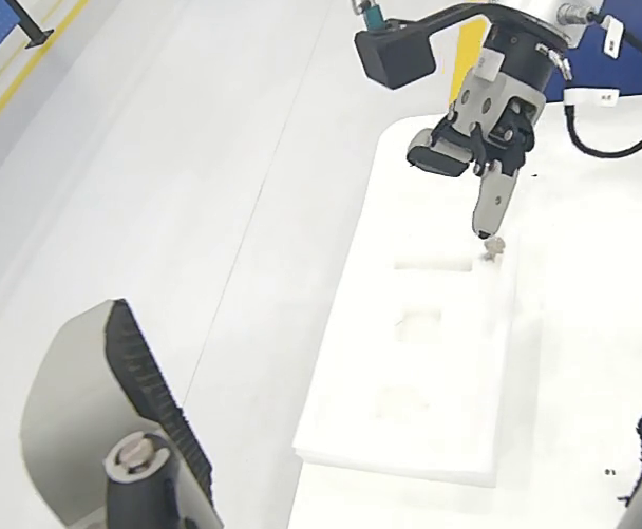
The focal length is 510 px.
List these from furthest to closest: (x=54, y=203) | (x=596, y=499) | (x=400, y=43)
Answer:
(x=54, y=203)
(x=596, y=499)
(x=400, y=43)

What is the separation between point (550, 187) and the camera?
62.8 cm

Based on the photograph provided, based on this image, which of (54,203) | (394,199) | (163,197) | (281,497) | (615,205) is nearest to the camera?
(615,205)

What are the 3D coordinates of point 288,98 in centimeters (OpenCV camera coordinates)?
(-11.8, -63.9, 208.0)

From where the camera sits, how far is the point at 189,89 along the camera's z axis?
239.9cm

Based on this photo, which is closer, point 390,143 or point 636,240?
point 636,240

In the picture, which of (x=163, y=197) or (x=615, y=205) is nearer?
(x=615, y=205)

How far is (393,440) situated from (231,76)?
2144 millimetres

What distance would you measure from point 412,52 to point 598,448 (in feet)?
1.230

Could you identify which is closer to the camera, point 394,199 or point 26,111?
point 394,199

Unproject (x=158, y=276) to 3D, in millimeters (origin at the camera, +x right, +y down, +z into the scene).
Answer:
(-513, 41, 1736)

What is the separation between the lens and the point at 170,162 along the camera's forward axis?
2113 mm

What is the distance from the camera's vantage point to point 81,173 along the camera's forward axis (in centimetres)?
230.7

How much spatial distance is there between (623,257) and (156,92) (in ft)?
7.712

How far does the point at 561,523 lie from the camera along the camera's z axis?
0.395m

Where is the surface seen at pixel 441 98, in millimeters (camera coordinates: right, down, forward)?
(418, -576, 1767)

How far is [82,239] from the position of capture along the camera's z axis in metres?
2.013

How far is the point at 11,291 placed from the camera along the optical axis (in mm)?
1994

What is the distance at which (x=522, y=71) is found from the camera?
1.170 feet

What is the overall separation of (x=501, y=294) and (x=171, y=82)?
2.297m

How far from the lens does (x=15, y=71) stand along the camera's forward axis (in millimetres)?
3285

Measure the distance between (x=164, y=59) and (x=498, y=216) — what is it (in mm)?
2627

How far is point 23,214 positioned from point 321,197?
1.348 metres
